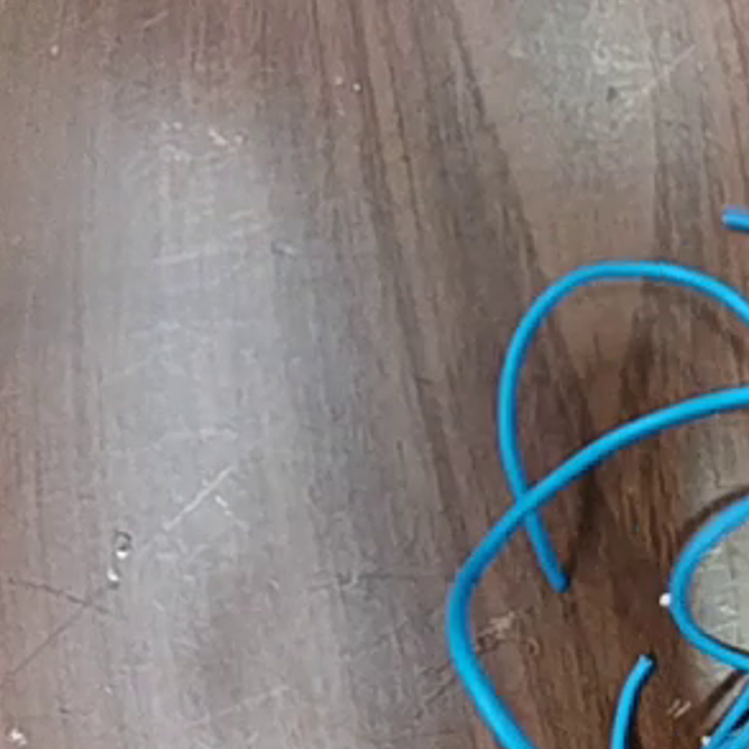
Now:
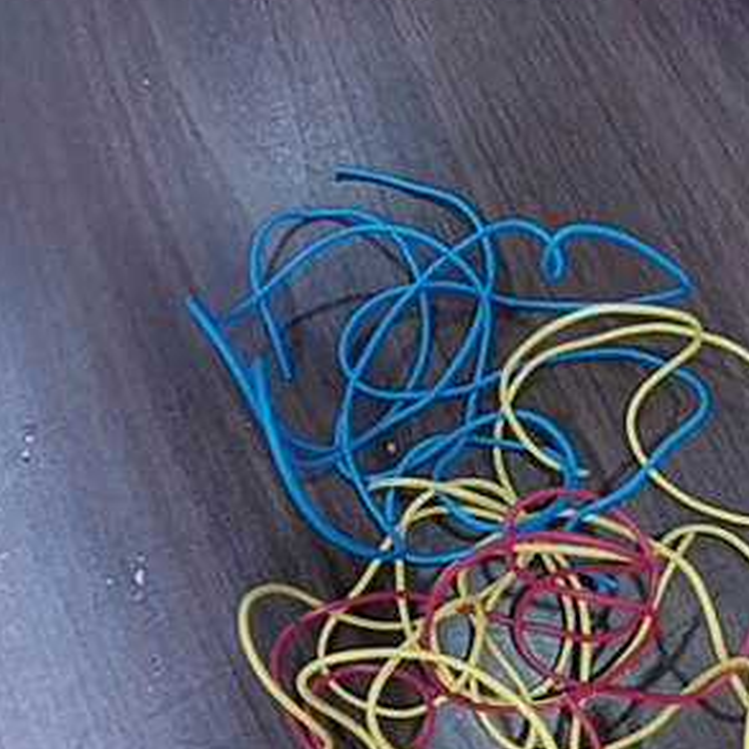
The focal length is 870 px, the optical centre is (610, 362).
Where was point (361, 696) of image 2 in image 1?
out of view
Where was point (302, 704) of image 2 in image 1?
out of view
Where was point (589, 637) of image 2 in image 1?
out of view
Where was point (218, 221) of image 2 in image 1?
[487, 259]
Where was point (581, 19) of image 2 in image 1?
out of view
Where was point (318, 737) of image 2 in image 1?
out of view
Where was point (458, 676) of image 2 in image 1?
out of view
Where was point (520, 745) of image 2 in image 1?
out of view
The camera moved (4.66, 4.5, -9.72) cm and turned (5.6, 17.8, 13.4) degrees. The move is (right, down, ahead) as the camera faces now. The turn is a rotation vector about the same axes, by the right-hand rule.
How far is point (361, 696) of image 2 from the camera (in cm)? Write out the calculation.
Same point in image 1: out of view, so can't triangulate
Depth ≈ 18.9 cm
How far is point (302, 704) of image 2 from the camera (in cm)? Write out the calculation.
Same point in image 1: out of view, so can't triangulate
Depth ≈ 18.6 cm
